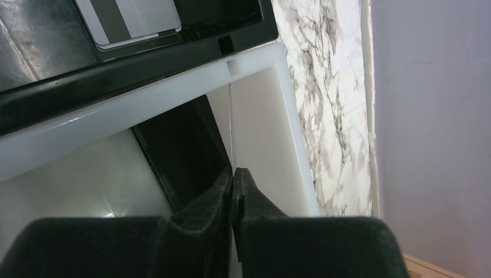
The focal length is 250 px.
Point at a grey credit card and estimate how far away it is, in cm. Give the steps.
Location: (123, 21)
Endpoints: (86, 24), (180, 24)
Size in the image = 180 − 86 = 94 px
True size ≈ 5.5 cm
Distance = focal length × true size ÷ size in the image = 250 × 5.5 ÷ 94 = 14.6 cm
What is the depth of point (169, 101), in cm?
9.2
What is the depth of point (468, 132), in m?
0.316
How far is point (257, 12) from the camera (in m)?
0.118
